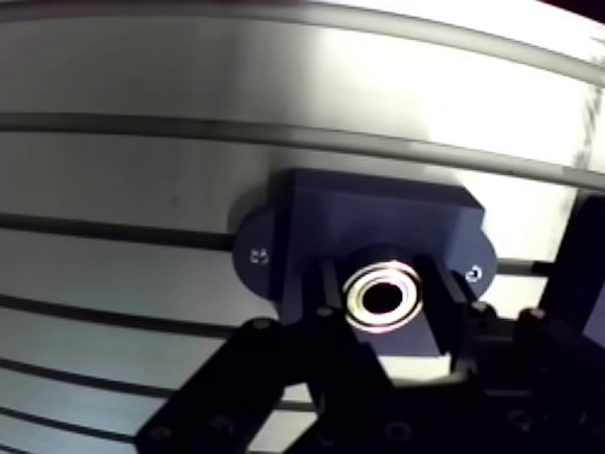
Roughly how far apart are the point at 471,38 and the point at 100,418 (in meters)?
0.29

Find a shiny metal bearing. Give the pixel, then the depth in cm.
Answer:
(385, 301), 18.1 cm

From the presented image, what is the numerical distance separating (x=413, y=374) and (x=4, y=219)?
23.1cm

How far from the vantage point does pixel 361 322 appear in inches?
7.16

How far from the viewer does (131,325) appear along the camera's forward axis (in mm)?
223

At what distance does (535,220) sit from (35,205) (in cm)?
23.5

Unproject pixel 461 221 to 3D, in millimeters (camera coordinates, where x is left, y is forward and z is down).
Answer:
(-63, 176, -2)

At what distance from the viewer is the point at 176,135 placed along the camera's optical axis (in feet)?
0.60

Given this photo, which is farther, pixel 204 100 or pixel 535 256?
pixel 535 256

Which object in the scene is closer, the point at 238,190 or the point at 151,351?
the point at 238,190

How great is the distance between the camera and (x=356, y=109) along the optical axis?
0.18 metres

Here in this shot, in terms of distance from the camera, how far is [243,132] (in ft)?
0.61

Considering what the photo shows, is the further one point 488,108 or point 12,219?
point 12,219

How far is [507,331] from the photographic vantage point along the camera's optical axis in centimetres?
12.4

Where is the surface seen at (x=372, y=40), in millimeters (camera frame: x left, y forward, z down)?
(-27, 166, -71)

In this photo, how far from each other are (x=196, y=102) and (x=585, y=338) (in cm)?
16.1

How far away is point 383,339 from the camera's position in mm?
197

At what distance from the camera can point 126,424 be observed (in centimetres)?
25.4

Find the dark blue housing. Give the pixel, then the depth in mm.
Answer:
[383, 211], 173 mm
